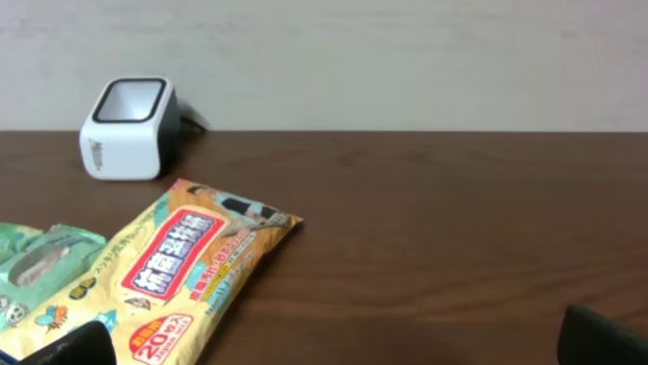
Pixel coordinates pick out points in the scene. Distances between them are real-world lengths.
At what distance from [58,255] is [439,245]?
1.013ft

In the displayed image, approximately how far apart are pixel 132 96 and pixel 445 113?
394 millimetres

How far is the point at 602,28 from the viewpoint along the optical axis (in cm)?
52.7

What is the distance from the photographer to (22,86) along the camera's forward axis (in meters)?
0.600

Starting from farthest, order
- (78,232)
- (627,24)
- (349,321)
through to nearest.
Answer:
(627,24), (78,232), (349,321)

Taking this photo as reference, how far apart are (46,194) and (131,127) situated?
0.122m

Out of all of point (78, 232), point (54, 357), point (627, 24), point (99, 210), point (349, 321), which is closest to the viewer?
point (54, 357)

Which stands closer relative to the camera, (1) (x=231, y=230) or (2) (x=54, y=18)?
(1) (x=231, y=230)

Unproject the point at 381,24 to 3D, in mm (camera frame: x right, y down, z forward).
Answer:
(71, -192, 537)

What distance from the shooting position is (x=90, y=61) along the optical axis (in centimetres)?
57.7

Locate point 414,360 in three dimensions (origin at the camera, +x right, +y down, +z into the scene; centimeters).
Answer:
(5.9, 11.7, 28.3)

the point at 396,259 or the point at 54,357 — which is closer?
the point at 54,357

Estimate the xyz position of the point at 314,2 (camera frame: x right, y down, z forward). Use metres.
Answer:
(-0.011, -0.216, 0.528)

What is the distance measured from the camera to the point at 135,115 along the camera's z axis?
1.611ft

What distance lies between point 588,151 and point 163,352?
1.741 feet

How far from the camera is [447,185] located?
0.478 metres

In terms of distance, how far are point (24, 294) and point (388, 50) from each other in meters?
0.454

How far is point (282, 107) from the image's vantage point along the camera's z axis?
596 millimetres

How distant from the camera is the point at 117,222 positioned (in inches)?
16.84

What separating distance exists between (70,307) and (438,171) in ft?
1.254

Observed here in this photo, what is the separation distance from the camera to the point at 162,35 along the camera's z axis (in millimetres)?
556

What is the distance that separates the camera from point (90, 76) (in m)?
0.587

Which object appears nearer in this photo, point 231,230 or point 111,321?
point 111,321
